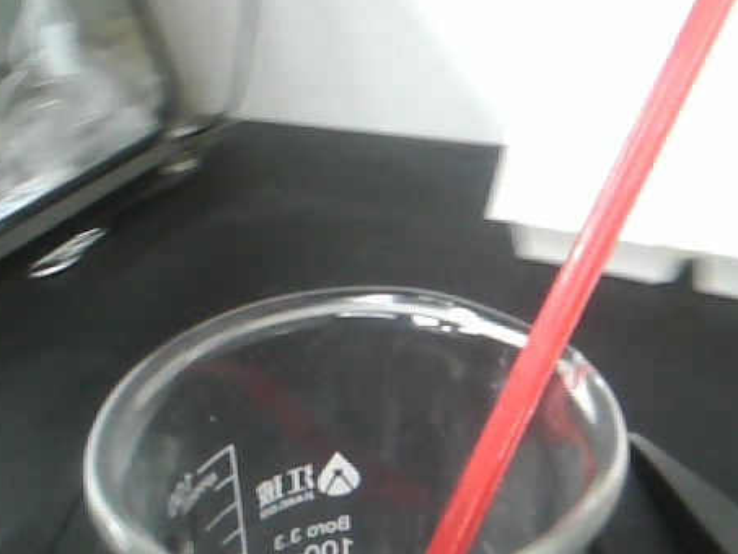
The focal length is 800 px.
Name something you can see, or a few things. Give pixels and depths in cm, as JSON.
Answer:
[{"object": "red rod", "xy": [579, 289], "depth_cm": 11.4}]

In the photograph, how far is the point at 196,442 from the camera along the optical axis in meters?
0.112

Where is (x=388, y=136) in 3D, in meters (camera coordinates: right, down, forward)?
(0.025, -0.182, 1.039)

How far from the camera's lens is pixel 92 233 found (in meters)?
0.960

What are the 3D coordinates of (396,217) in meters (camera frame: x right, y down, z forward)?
(0.029, -0.062, 0.844)

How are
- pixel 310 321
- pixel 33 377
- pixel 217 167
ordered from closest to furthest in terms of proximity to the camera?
pixel 310 321 < pixel 33 377 < pixel 217 167

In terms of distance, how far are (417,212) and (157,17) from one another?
41.2cm

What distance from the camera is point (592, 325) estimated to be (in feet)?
2.009

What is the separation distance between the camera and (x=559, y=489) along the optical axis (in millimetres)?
101

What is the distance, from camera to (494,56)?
2.902 ft

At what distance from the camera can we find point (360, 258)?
2.579 feet

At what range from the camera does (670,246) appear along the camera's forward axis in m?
0.593

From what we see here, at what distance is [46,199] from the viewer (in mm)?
928

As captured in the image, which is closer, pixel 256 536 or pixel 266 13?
pixel 256 536

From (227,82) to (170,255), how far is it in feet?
1.278

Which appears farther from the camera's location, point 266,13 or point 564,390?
point 266,13

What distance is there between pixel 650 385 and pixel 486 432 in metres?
0.476

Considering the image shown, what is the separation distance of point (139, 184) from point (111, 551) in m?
0.995
